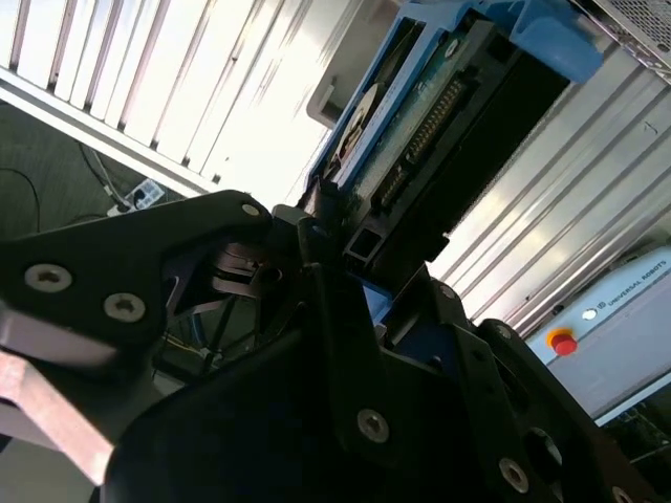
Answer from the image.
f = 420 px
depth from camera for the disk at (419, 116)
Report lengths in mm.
111
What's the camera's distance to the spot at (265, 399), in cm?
6.8
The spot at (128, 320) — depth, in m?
0.066
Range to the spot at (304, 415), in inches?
2.7
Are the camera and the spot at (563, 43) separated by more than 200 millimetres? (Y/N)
N.
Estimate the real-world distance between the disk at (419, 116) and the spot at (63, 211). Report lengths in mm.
1721
